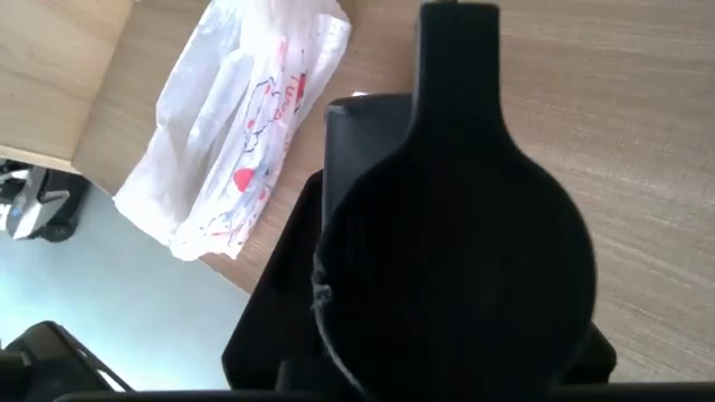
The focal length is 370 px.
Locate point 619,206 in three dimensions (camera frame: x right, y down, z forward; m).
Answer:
(0.205, 0.006, 0.285)

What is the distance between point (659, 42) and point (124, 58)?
757mm

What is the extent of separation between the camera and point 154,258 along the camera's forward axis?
1.562 meters

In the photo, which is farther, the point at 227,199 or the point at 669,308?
the point at 227,199

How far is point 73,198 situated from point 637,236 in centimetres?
215.6

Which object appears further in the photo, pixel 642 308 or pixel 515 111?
pixel 515 111

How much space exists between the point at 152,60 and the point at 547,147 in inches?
24.12

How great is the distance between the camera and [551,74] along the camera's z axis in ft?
1.077

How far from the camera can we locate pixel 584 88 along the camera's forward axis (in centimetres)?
31.4

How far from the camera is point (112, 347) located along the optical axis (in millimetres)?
1535

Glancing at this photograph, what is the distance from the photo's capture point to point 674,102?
11.19 inches

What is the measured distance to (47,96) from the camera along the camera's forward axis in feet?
1.997

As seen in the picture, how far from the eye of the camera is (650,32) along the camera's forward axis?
30.1 cm

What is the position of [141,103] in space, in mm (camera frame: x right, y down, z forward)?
(-353, -156, 595)

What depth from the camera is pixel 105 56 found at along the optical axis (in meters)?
0.651

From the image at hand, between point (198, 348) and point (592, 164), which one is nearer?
point (592, 164)

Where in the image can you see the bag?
[234,123]

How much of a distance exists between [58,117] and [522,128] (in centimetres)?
73.8
